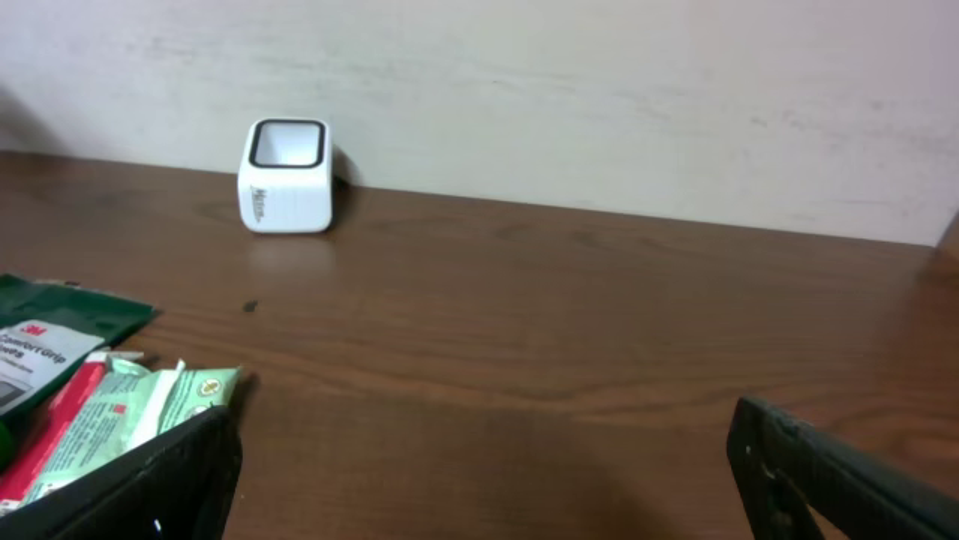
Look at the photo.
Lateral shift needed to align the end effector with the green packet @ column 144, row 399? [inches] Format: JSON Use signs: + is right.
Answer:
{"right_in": -7.3}
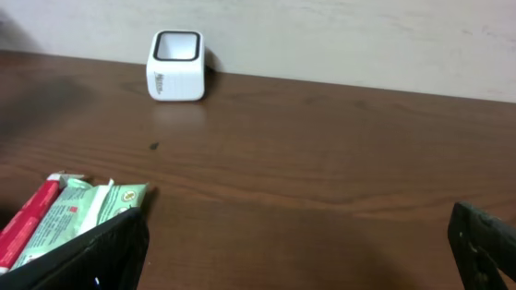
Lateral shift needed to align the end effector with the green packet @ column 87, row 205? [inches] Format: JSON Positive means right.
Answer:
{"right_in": -7.3}
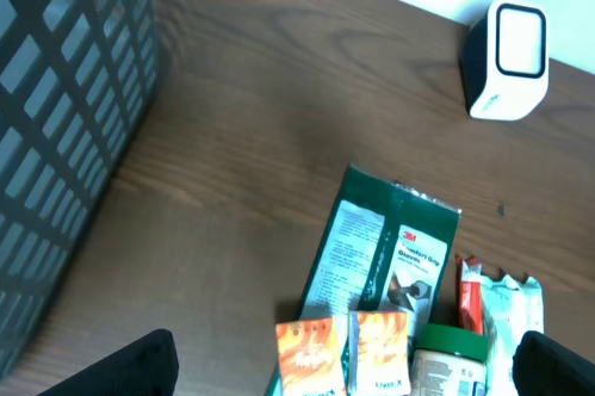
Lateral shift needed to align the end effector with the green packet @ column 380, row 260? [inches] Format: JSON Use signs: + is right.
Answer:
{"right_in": 1.5}
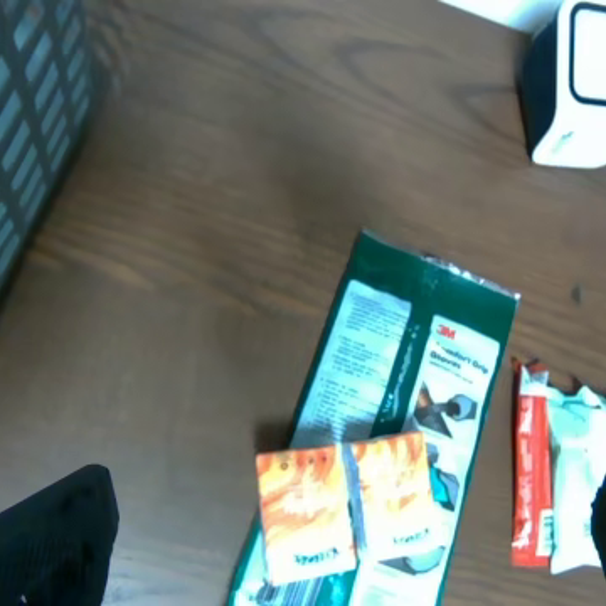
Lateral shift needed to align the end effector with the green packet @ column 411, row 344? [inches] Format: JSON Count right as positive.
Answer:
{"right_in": 1.8}
